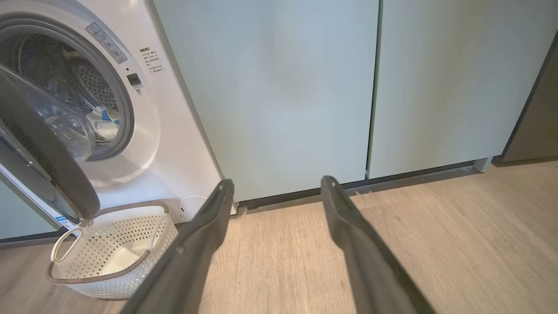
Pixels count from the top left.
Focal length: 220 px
Question: Tell me how far it is between the surface at column 341, row 300 and the surface at column 145, row 114.
1: 38.8 cm
2: 62.0 cm
Answer: 2

Question: Checking: how far is the surface at column 120, row 229 from the surface at column 467, row 85?
1: 162.0 cm
2: 105.0 cm
Answer: 2

Question: What is the distance between the camera and the surface at column 253, row 67?
1: 62.8 cm
2: 44.0 cm
Answer: 2

Question: What's the distance to the surface at column 145, row 114 from the camera position?
1: 74.2 cm
2: 49.5 cm
Answer: 2

Question: depth check: the surface at column 253, row 281 beyond the surface at column 120, row 229?
1: Yes
2: No
Answer: 2

Question: Let me know the depth of the surface at column 346, row 302.
1: 46.4 cm
2: 28.5 cm
Answer: 1

Question: The surface at column 346, row 302 is how far from the surface at column 253, row 281?
1: 22.5 cm
2: 85.2 cm
3: 11.6 cm
4: 43.8 cm
Answer: 1

Question: Is the surface at column 467, row 85 less than 80 cm out from the lens?
1: No
2: Yes
Answer: 2

